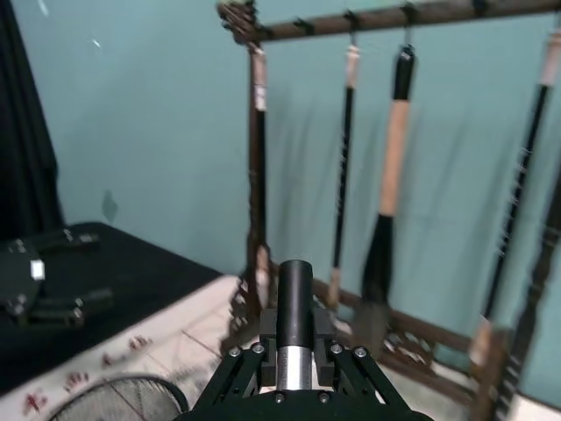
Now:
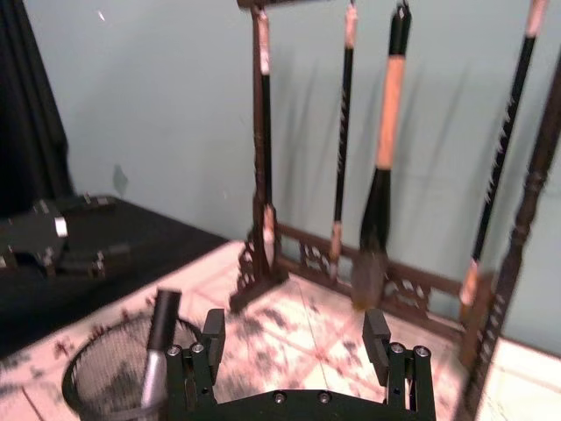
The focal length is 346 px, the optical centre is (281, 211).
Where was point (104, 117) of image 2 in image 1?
[96, 143]
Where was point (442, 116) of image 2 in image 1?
[444, 157]
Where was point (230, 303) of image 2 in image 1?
[220, 348]
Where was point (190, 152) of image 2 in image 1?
[183, 182]
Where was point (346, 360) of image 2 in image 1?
hidden
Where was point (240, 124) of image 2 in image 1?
[235, 156]
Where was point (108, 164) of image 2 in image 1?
[98, 191]
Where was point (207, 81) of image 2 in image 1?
[202, 112]
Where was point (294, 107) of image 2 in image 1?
[290, 141]
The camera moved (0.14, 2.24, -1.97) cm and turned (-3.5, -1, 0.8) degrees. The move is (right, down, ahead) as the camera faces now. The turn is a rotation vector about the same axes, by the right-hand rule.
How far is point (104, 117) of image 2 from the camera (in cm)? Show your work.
Match in image 1: (96, 143)
Lens distortion: small
Corrected for the turn = (96, 143) rotated by (3.5, 1, -0.8) degrees = (100, 124)
Disparity in y = 124 − 117 = 7 px, too small to triangulate
Depth by eye ≈ 73.9 cm
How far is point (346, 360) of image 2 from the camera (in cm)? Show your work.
Match in image 1: hidden, so can't triangulate
Depth by eye ≈ 35.6 cm
